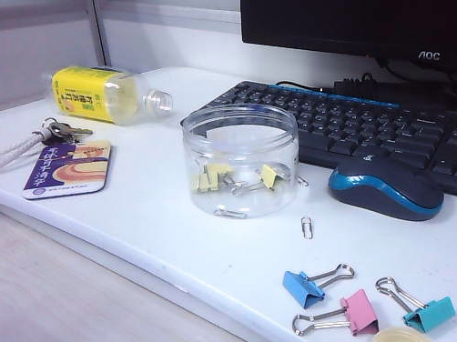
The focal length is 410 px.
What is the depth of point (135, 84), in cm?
51.2
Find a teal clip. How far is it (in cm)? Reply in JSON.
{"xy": [431, 314], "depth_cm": 23.7}
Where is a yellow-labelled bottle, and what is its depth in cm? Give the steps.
Position in the image: (117, 96)
Edges: (51, 84), (172, 107)
Apparent size = sqrt((172 - 51)^2 + (107 - 84)^2) = 123 px
True size ≈ 15.8 cm
Distance from the camera = focal length * true size / apparent size = 410 * 15.8 / 123 = 52.7 cm
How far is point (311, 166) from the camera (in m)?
0.430
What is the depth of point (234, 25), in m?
0.706
